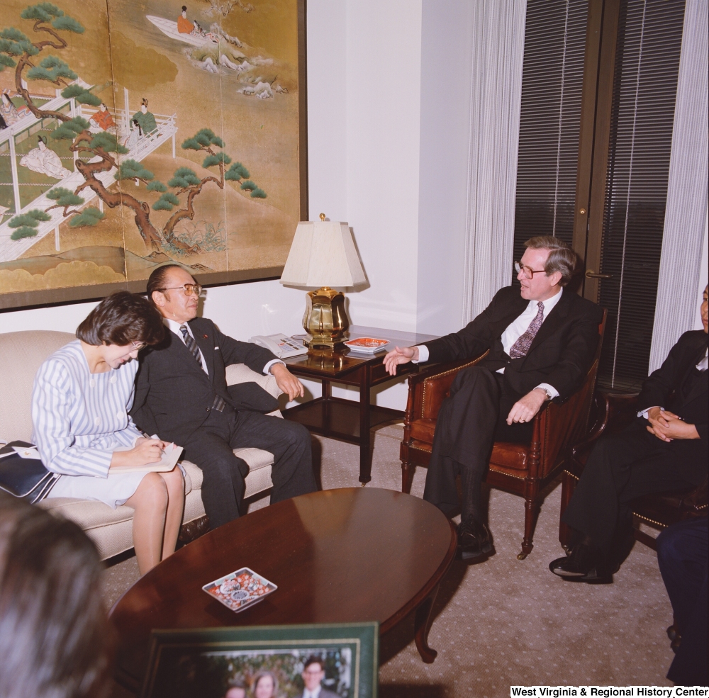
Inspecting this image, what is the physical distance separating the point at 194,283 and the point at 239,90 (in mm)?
1331

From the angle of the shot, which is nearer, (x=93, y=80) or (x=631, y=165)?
(x=93, y=80)

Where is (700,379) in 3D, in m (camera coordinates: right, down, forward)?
(0.89, 0.08, 1.59)

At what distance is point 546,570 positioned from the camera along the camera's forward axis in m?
2.55

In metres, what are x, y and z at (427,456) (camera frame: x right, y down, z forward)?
(0.35, 0.52, 2.98)

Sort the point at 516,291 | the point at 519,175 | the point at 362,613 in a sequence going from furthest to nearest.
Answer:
the point at 519,175, the point at 516,291, the point at 362,613

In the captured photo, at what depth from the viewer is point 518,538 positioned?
2.80 m

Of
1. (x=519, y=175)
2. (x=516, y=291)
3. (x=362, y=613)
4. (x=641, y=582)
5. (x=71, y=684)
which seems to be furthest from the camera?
(x=519, y=175)

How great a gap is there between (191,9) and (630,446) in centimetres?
293

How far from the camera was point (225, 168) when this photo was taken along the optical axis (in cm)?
343

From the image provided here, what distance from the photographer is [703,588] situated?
154cm

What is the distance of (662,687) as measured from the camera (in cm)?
188

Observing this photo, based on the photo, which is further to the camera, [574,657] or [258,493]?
[258,493]

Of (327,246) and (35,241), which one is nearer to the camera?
(35,241)

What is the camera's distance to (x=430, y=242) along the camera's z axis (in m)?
4.01

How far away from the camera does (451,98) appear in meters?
3.95

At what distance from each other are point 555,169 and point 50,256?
2881 millimetres

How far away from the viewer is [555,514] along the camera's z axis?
3018mm

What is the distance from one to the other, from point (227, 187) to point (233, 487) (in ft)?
5.83

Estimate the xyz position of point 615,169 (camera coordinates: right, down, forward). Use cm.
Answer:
(151, -104, 358)

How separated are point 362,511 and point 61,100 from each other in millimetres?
2132

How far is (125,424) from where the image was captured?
8.00 ft

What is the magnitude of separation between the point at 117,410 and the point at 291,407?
1771 millimetres
